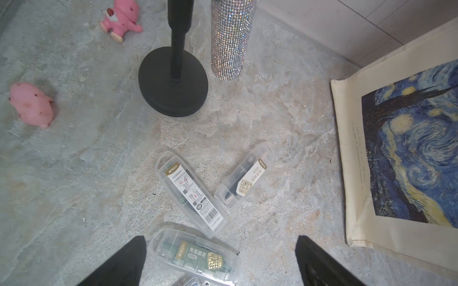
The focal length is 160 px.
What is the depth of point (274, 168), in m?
0.31
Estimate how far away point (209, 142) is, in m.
0.28
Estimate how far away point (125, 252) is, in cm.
7.7
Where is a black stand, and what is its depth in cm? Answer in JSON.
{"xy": [173, 84], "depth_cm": 25.8}
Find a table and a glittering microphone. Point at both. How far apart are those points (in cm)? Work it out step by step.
Table: at (74, 173), depth ≈ 21.2 cm
Glittering microphone: at (231, 37), depth ≈ 15.2 cm
Offset across the image ≈ 24.2 cm
Depth offset = 21.2 - 15.2 = 6.0 cm
Distance = √(offset across the image² + depth offset²) = √(24.2² + 6.0²) = 24.9 cm
